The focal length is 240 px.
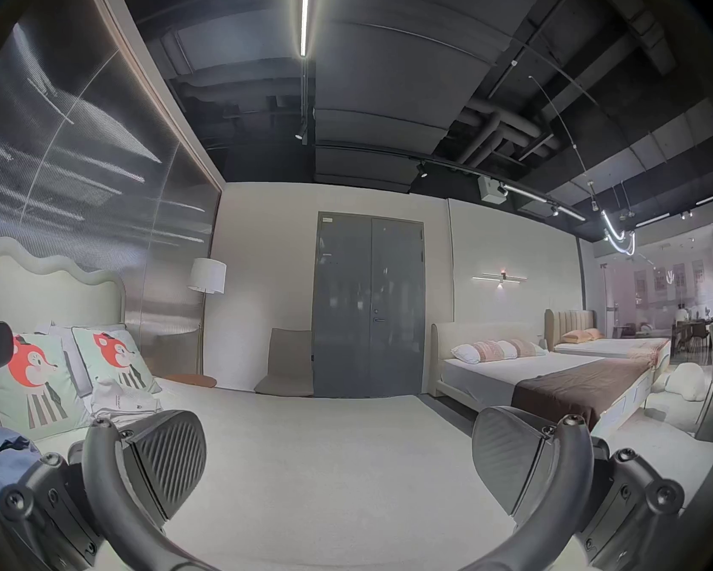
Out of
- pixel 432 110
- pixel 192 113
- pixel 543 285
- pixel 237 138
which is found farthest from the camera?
pixel 543 285

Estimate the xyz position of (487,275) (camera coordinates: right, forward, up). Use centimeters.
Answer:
(193.5, 325.4, 15.4)

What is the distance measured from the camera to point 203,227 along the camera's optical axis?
8.095ft

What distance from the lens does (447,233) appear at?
3.273m

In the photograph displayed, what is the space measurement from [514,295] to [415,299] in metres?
1.741

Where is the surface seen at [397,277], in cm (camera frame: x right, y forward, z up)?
(53.0, 306.1, 10.4)

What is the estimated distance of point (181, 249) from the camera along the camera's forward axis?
6.665ft

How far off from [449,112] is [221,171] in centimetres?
304.4

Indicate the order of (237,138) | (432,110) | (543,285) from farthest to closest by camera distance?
1. (543,285)
2. (237,138)
3. (432,110)

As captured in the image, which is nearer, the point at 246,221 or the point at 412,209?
the point at 246,221

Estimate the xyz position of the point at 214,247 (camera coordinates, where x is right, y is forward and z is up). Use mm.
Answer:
(-1809, 2726, 505)

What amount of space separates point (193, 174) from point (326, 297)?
2.127 meters

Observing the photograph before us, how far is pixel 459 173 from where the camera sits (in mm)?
3506

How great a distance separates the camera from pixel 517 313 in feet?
10.696

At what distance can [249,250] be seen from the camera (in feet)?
9.173

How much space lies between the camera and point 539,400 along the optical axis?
118.9 centimetres

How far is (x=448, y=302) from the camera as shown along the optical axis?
3124 mm

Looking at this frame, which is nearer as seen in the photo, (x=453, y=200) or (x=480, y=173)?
(x=480, y=173)

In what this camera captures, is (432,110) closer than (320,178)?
Yes

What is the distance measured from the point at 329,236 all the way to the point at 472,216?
86.02 inches

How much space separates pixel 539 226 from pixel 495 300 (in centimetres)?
195.4

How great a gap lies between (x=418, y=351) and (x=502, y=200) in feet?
9.267

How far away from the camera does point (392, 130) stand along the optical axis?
2.082 m
